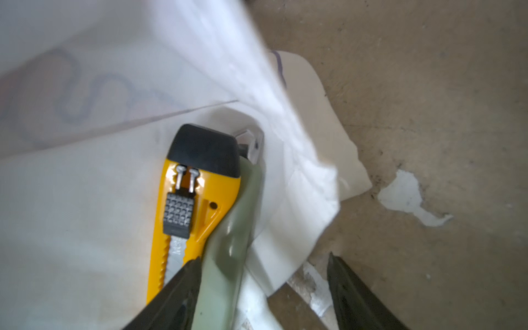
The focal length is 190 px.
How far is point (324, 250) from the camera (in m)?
0.109
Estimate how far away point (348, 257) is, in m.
0.104
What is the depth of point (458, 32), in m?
0.096
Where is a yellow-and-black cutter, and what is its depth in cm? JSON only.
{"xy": [200, 174], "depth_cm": 9.3}
